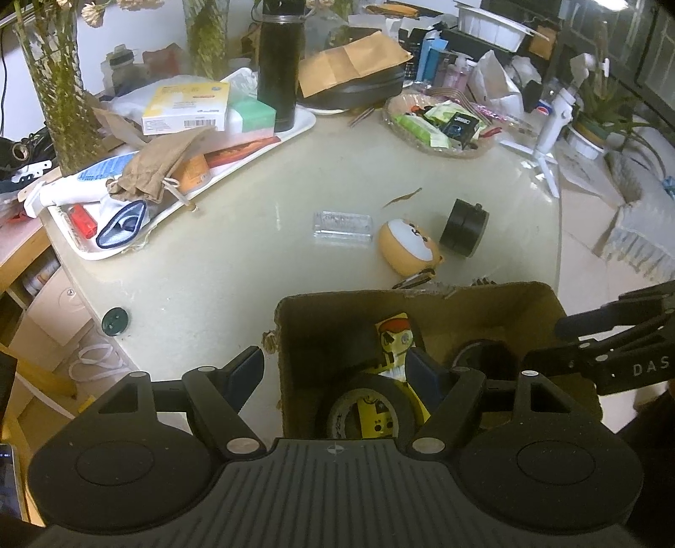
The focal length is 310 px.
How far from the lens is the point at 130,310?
25.8cm

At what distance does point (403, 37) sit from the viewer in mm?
600

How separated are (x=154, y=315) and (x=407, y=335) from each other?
0.741 ft

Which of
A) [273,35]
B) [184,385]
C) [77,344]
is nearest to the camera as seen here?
[184,385]

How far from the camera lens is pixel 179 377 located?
0.230 m

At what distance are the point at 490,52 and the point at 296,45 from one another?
0.553 m

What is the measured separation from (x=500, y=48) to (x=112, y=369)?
1334mm

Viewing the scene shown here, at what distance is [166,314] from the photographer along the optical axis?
0.262 m

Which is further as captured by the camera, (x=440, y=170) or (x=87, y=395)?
(x=87, y=395)

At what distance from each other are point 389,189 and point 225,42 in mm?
379

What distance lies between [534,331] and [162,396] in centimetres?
28.7

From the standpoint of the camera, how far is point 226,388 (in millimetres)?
105

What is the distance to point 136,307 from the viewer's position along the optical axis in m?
0.261

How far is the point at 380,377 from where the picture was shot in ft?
0.655

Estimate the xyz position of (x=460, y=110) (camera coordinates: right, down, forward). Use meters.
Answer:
(0.265, -0.360, 0.552)

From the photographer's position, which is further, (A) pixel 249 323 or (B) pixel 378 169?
(B) pixel 378 169

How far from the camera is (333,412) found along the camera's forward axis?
0.198m

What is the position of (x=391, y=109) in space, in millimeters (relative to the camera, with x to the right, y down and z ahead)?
(107, -324, 525)

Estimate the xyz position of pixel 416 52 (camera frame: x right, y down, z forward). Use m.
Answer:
(0.213, -0.597, 0.638)

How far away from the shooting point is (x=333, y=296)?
20.5cm

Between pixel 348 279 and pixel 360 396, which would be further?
pixel 348 279

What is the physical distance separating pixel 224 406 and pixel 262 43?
474 millimetres

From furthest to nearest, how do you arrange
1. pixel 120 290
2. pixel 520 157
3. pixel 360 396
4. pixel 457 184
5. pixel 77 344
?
pixel 77 344
pixel 520 157
pixel 457 184
pixel 120 290
pixel 360 396
